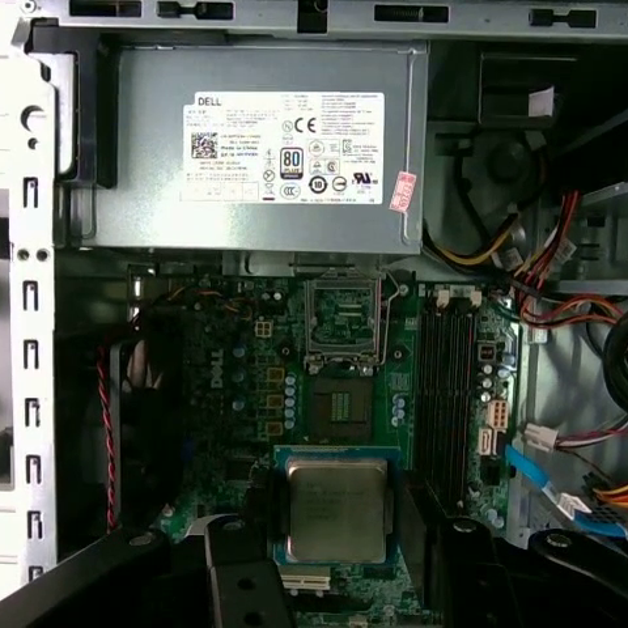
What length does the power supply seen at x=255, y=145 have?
11.9 cm

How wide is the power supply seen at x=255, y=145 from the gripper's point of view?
7.8 cm

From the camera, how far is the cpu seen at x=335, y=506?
15.4 cm

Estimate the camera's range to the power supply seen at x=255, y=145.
20.1 cm

